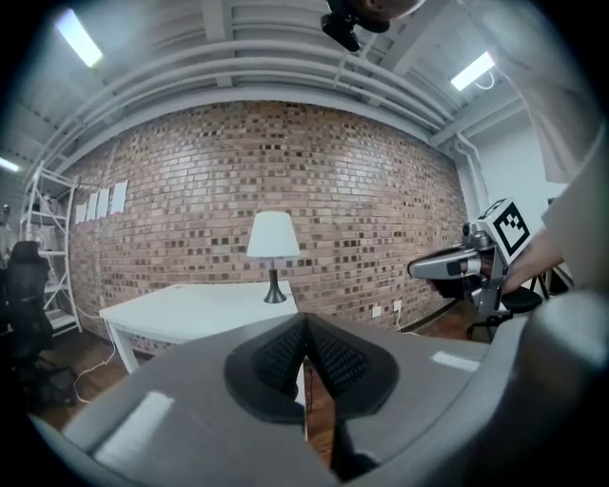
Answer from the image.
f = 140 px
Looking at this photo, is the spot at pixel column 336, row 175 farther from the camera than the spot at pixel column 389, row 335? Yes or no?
Yes.

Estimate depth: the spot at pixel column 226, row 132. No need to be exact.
About 92 centimetres.

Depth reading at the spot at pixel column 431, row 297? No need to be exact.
About 130 centimetres.

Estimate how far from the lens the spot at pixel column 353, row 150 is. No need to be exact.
About 115 centimetres.

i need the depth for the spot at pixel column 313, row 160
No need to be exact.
About 106 centimetres.

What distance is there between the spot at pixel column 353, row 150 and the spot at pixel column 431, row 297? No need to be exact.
About 181 centimetres.

